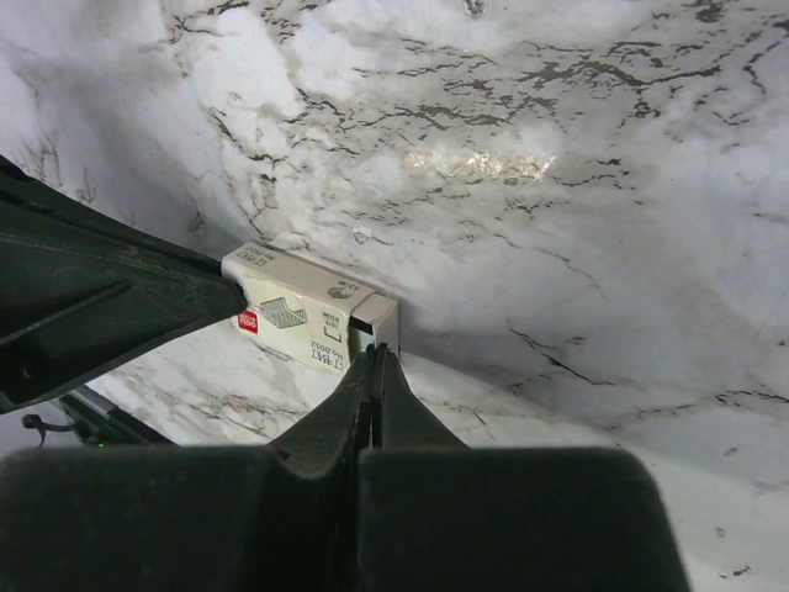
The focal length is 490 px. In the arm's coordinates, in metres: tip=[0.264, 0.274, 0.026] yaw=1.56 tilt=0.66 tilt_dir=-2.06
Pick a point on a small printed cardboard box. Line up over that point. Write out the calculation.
Small printed cardboard box: at (308, 313)
Where the gripper would land: (399, 342)
Offset right in the image ≈ -0.024 m
Offset up in the image ≈ 0.011 m
Image right, in the arm's axes = (cos(yaw), sin(yaw)) = (cos(1.56), sin(1.56)) = (0.011, 1.000)
Image up, in the arm's axes = (-sin(yaw), cos(yaw)) = (-1.000, 0.011)
Move = offset right × image right + offset up × image up = -0.024 × (0.011, 1.000) + 0.011 × (-1.000, 0.011) = (-0.011, -0.024) m
Target = tip + move = (0.264, 0.274) + (-0.011, -0.024) = (0.253, 0.250) m
Distance to move = √((-0.011)² + (-0.024)²) = 0.026 m
Lined up already (within 0.02 m)? 0.026 ≥ 0.02, so no
